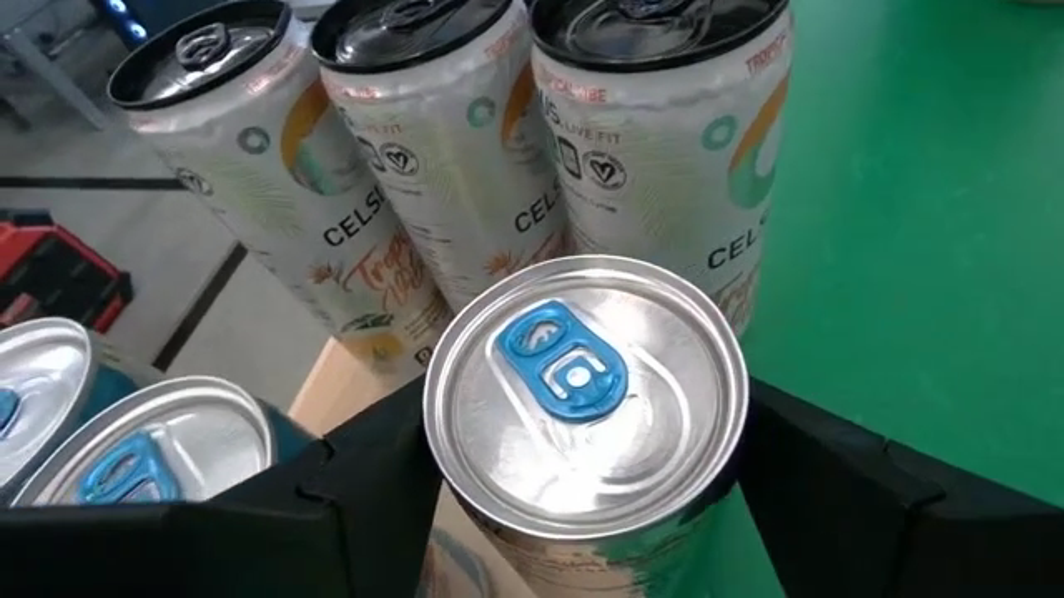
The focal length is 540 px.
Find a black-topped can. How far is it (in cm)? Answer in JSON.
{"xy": [662, 72], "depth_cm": 10.1}
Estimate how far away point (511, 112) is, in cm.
13.2
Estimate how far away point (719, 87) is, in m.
0.100
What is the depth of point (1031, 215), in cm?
29.9
